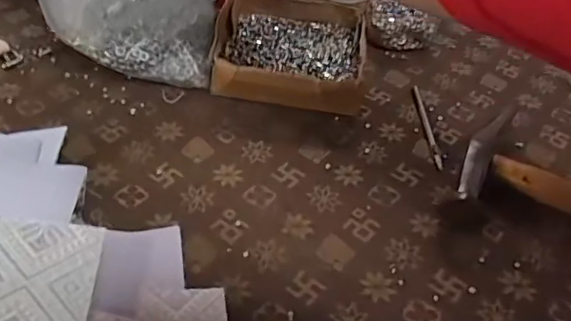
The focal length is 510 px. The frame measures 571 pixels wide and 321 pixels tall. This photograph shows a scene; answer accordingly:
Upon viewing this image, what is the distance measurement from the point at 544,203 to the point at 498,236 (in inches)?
1.83

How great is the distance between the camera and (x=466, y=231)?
0.38 metres

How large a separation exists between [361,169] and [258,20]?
0.672 ft

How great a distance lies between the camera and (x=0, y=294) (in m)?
0.24

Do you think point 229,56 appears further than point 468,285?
Yes

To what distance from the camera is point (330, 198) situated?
390mm

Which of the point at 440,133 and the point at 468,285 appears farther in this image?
the point at 440,133

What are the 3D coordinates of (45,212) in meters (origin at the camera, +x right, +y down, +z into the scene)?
(-0.129, 0.028, 0.271)

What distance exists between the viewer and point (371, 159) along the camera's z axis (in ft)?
1.38

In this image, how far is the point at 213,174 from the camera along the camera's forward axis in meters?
0.39

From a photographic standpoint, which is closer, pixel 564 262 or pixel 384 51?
pixel 564 262

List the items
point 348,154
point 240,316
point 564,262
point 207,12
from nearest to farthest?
point 240,316
point 564,262
point 348,154
point 207,12

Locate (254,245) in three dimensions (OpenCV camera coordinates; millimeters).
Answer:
(-22, 58, 356)

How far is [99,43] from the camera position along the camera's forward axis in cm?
42.1

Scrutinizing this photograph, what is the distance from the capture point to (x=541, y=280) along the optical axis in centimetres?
36.0

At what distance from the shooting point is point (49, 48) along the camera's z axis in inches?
18.45

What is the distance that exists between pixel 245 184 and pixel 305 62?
0.470 ft

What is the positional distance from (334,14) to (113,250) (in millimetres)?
323

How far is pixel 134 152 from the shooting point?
0.40 m

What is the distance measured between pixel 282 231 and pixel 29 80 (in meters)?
0.27

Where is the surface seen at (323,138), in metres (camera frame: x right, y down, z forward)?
(0.031, -0.019, 0.432)

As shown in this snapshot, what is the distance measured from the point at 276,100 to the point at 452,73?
186 millimetres

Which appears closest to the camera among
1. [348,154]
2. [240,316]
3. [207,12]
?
[240,316]
